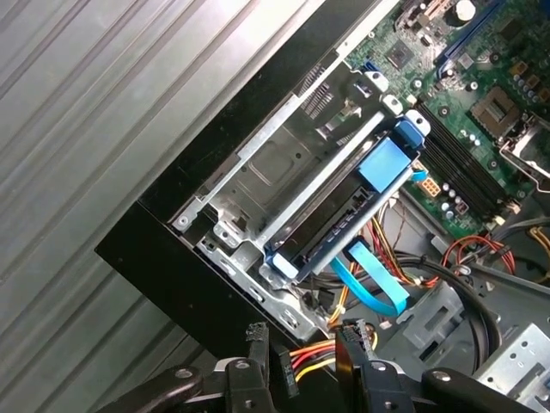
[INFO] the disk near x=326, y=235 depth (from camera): 202mm
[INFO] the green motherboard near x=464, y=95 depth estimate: 340mm
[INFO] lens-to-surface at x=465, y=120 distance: 341mm
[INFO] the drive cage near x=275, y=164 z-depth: 348mm
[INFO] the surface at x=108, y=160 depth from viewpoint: 338mm
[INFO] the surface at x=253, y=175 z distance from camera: 346mm
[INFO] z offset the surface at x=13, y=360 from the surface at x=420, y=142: 154mm
